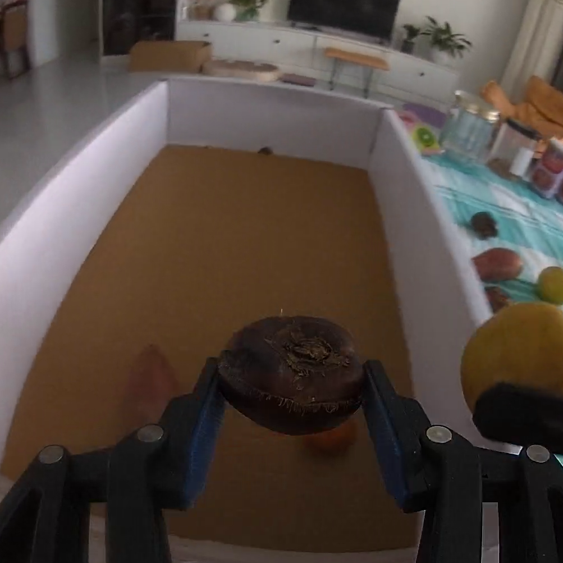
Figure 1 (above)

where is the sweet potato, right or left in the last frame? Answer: right
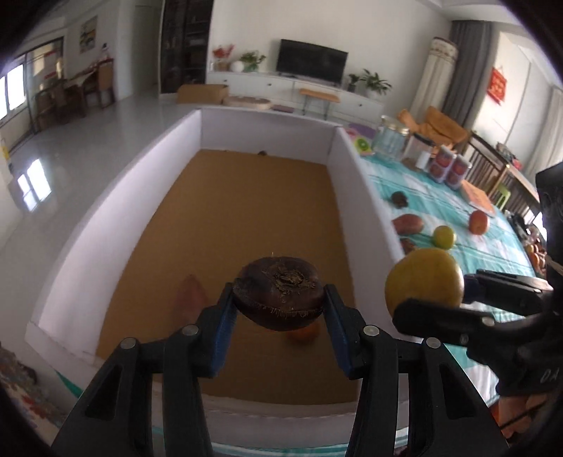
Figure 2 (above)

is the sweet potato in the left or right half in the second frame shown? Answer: right
